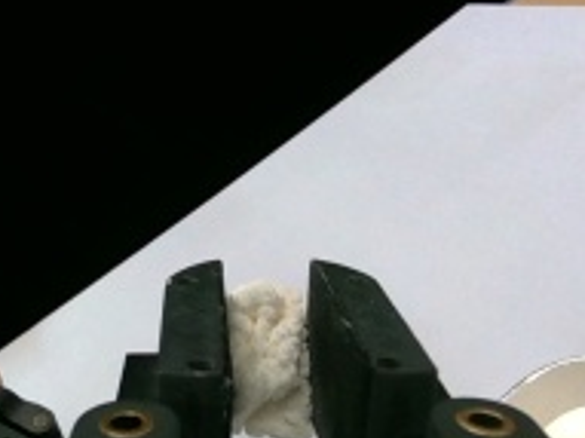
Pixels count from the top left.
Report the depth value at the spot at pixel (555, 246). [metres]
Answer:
0.314 metres
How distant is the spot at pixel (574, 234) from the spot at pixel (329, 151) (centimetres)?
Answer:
21.7 centimetres
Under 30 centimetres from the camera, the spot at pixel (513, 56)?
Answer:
no
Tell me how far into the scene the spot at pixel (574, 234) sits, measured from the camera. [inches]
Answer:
12.4 inches
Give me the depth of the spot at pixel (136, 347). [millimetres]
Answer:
406 millimetres
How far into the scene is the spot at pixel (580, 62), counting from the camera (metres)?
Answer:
0.430 metres
